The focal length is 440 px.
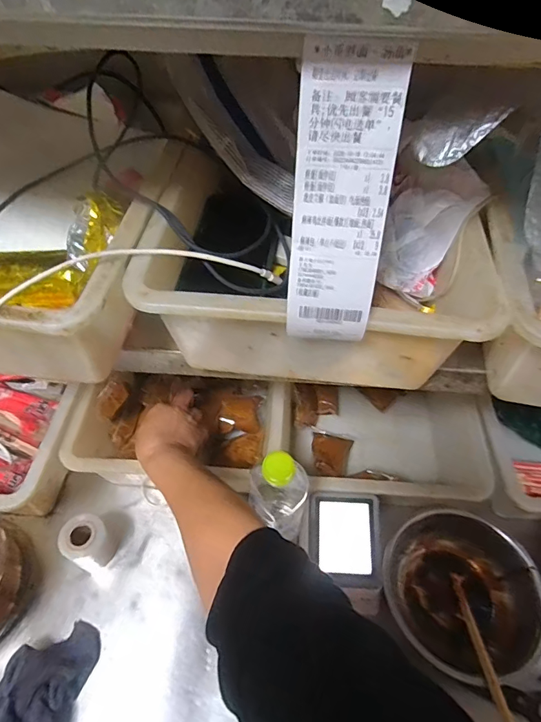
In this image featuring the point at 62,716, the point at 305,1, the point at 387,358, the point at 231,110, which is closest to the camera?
the point at 305,1

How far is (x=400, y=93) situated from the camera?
229 millimetres

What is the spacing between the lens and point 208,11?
197 millimetres

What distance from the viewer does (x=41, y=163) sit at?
49.4 centimetres

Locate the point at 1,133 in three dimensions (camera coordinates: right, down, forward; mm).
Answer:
(-293, -248, 479)

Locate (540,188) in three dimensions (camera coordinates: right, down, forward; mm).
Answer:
(155, -99, 253)

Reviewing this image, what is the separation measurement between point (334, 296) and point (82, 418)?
432mm

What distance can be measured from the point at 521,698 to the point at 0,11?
2.393 ft

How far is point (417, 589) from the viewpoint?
1.879 feet

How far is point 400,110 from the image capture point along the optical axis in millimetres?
233

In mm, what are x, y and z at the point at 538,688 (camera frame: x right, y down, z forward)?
(303, 370, 498)

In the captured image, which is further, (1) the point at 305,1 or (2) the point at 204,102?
(2) the point at 204,102

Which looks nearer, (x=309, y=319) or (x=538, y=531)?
(x=309, y=319)

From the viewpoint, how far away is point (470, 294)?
337mm

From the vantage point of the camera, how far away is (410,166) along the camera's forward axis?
40.6cm

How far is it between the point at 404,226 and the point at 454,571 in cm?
45.8

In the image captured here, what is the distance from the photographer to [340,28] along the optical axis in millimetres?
198

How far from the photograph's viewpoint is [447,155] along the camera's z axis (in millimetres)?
261

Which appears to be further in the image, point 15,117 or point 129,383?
point 129,383

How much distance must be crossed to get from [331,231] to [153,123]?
34.8 centimetres

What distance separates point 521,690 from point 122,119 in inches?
30.60

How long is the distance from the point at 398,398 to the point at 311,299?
0.502m

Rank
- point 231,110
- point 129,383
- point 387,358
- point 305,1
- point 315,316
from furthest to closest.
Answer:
1. point 129,383
2. point 231,110
3. point 387,358
4. point 315,316
5. point 305,1
